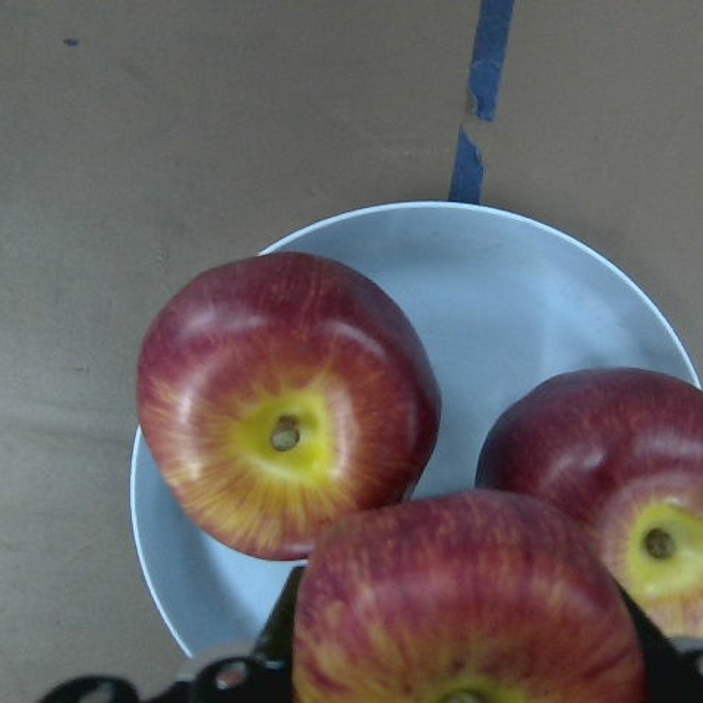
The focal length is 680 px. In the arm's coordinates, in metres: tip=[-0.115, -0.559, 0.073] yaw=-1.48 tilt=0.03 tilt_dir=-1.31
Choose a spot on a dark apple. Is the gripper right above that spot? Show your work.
Dark apple: pixel (473, 596)
Where the gripper would land: (426, 505)
Error right in the picture ≈ -0.001 m
Error up in the picture ≈ 0.025 m (as if seen from straight overhead; perspective puts the point's pixel below the landing spot)
Picture right, in the arm's axes = (cos(yaw), sin(yaw)) = (cos(-1.48), sin(-1.48)) = (0.091, -0.996)
Picture up, in the arm's axes = (-sin(yaw), cos(yaw)) = (0.996, 0.091)
Move = error right × picture right + error up × picture up = -0.001 × (0.091, -0.996) + 0.025 × (0.996, 0.091) = (0.025, 0.003) m
Target = tip + move = (-0.115, -0.559) + (0.025, 0.003) = (-0.090, -0.556) m
Length of the move = √(0.025² + 0.003²) = 0.025 m
Lined up (within 0.02 m)? 0.025 ≥ 0.02, so no
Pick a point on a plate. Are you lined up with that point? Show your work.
Plate: pixel (513, 303)
Where the gripper would land: (426, 505)
Error right in the picture ≈ 0.027 m
Error up in the picture ≈ 0.069 m
Picture right, in the arm's axes = (cos(yaw), sin(yaw)) = (cos(-1.48), sin(-1.48)) = (0.091, -0.996)
Picture up, in the arm's axes = (-sin(yaw), cos(yaw)) = (0.996, 0.091)
Move = error right × picture right + error up × picture up = 0.027 × (0.091, -0.996) + 0.069 × (0.996, 0.091) = (0.071, -0.021) m
Target = tip + move = (-0.115, -0.559) + (0.071, -0.021) = (-0.044, -0.580) m
Length of the move = √(0.071² + (-0.021)²) = 0.074 m
Lined up (within 0.02 m)? 0.074 ≥ 0.02, so no
